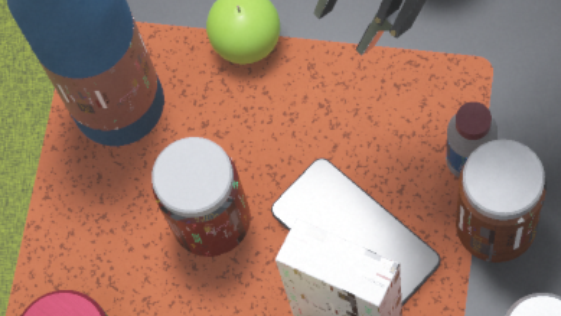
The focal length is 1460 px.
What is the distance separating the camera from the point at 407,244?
1.29 metres

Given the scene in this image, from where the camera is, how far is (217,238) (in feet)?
4.13

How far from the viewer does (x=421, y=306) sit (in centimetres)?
127.5

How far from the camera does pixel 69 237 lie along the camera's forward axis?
1327mm
